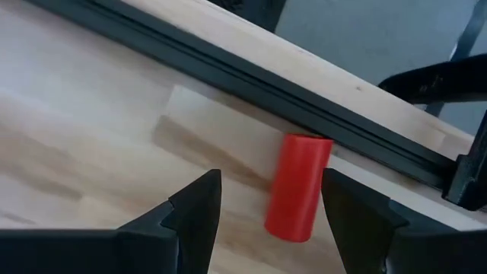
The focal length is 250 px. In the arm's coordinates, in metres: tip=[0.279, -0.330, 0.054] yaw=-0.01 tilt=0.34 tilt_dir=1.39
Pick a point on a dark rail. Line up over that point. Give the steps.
Dark rail: at (251, 80)
Where the gripper would land: (257, 164)
Offset right in the picture ≈ -0.006 m
Offset up in the picture ≈ 0.052 m
Picture right, in the arm's axes = (cos(yaw), sin(yaw)) = (cos(-0.01), sin(-0.01)) = (1.000, -0.010)
Picture up, in the arm's axes = (-sin(yaw), cos(yaw)) = (0.010, 1.000)
Move = offset right × picture right + offset up × picture up = -0.006 × (1.000, -0.010) + 0.052 × (0.010, 1.000) = (-0.005, 0.052) m
Goal = tip + move = (0.279, -0.330) + (-0.005, 0.052) = (0.274, -0.278) m
Length of the move = √((-0.005)² + 0.052²) = 0.052 m
Already lined up (within 0.02 m)? 0.052 ≥ 0.02, so no
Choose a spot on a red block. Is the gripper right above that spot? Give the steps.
Red block: at (297, 187)
Where the gripper would land: (257, 164)
Offset right in the picture ≈ 0.020 m
Offset up in the picture ≈ -0.010 m
Picture right, in the arm's axes = (cos(yaw), sin(yaw)) = (cos(-0.01), sin(-0.01)) = (1.000, -0.010)
Picture up, in the arm's axes = (-sin(yaw), cos(yaw)) = (0.010, 1.000)
Move = offset right × picture right + offset up × picture up = 0.020 × (1.000, -0.010) + (-0.010) × (0.010, 1.000) = (0.020, -0.010) m
Goal = tip + move = (0.279, -0.330) + (0.020, -0.010) = (0.299, -0.340) m
Length of the move = √(0.020² + (-0.010)²) = 0.022 m
Lined up (within 0.02 m)? 0.022 ≥ 0.02, so no
